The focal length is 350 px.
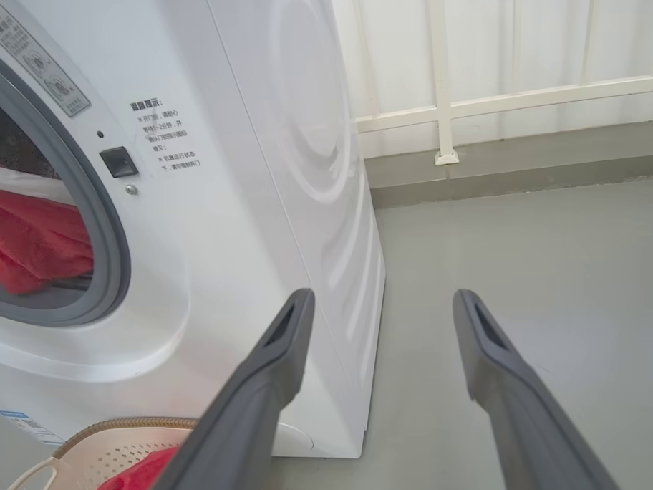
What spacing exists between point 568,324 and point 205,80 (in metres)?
0.721

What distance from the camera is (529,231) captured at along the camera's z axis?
909 millimetres

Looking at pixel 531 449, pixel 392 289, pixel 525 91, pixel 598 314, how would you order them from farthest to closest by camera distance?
pixel 525 91, pixel 392 289, pixel 598 314, pixel 531 449

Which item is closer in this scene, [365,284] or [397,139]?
[365,284]

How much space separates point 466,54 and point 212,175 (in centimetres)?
111.8

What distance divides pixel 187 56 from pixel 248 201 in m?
0.101

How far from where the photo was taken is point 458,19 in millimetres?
1057

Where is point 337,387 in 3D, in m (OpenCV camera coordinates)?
(0.013, 0.179, 0.431)

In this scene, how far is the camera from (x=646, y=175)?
3.129ft

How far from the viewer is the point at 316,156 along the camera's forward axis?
17.65 inches

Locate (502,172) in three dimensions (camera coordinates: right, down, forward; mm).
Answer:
(550, -230, 1064)

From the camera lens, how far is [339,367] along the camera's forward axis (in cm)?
44.6

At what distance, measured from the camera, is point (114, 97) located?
25.7 cm

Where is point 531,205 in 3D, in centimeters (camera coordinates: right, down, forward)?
(62.1, -12.1, 101.0)

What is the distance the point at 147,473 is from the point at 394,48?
4.011ft

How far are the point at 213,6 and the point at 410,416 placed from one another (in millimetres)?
589

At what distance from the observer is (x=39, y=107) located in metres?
0.300

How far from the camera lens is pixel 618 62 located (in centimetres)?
99.1

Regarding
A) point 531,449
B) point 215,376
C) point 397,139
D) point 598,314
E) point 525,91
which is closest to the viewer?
point 531,449

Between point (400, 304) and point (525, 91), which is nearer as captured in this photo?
point (400, 304)

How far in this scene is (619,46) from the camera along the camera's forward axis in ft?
3.181

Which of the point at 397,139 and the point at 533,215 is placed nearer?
the point at 533,215

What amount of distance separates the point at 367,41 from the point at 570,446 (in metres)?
1.287
